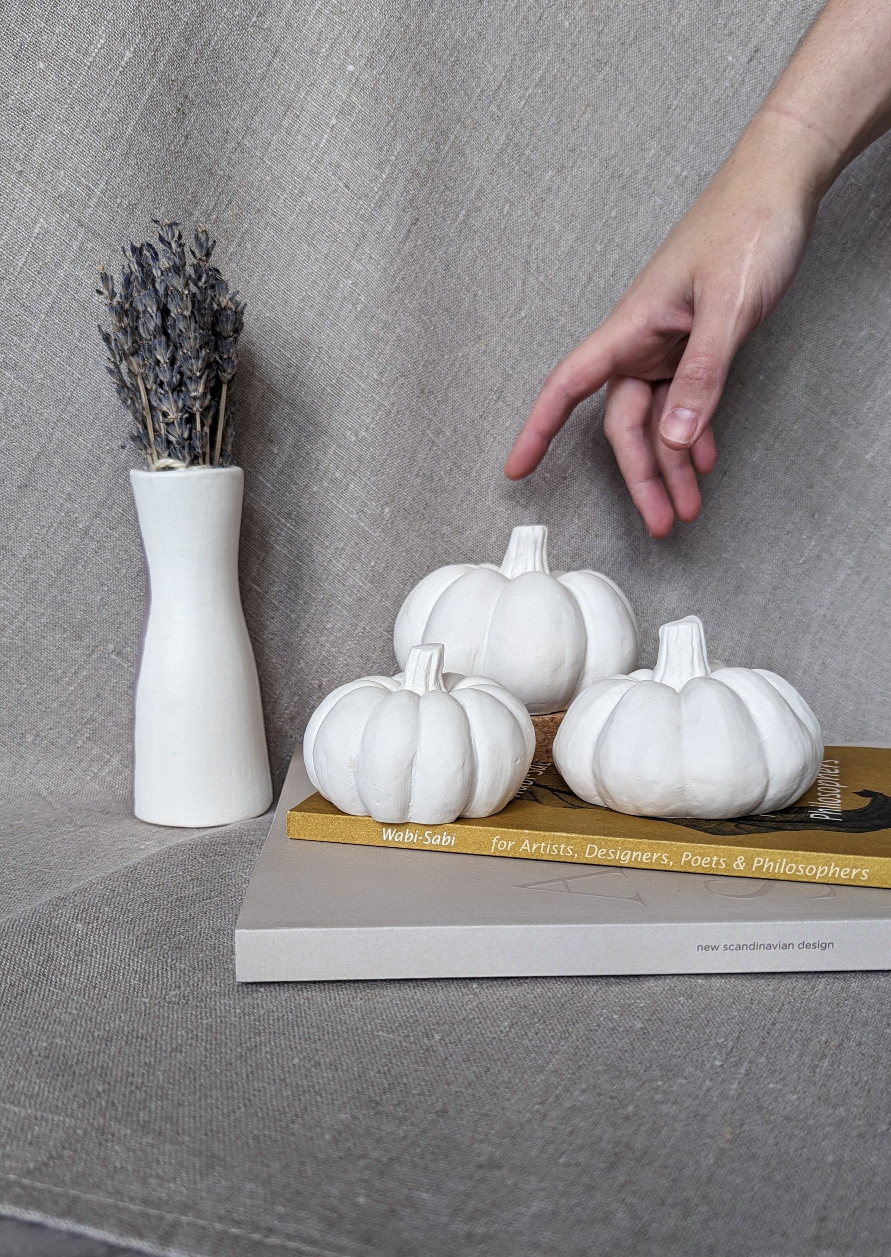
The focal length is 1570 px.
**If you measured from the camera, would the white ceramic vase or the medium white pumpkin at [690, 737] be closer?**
the medium white pumpkin

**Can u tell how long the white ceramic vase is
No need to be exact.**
132 mm

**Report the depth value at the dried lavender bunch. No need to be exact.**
560 mm

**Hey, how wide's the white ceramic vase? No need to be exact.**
42 mm

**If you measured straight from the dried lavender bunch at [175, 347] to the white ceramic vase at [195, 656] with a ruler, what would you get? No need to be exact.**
113 mm

